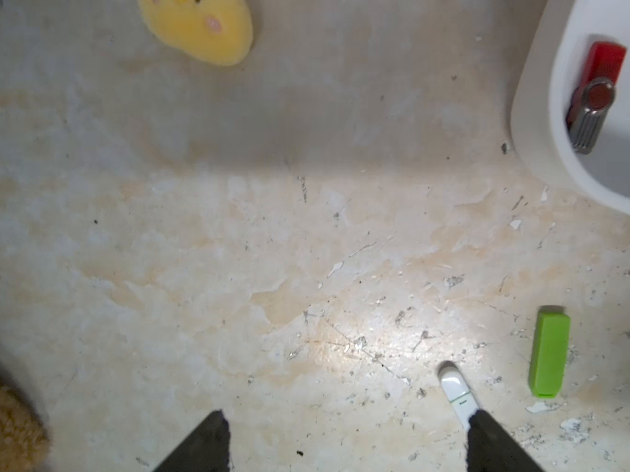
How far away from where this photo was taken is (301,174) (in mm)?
211

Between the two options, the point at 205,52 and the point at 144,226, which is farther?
the point at 144,226

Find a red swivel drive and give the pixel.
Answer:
[596,93]

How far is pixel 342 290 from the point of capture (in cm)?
21.7

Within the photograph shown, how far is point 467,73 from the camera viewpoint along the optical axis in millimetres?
184

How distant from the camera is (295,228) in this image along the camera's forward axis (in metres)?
0.217

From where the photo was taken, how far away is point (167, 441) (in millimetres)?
259

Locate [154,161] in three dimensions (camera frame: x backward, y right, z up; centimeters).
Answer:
(-22.7, -10.4, 4.6)

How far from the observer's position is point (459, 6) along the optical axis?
18.0 cm

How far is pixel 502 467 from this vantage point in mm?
66

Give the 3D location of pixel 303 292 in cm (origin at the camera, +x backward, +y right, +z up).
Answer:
(-22.2, -0.7, -3.8)

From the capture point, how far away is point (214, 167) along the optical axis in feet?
0.723

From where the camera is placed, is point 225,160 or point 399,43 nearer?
point 399,43

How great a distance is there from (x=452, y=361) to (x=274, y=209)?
16.1 cm

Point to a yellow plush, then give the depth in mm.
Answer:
(196, 14), 181 mm

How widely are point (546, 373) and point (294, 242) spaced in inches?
7.59

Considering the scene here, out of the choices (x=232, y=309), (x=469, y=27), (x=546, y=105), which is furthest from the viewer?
(x=232, y=309)

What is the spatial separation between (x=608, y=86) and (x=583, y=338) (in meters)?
0.152

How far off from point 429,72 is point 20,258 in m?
0.306
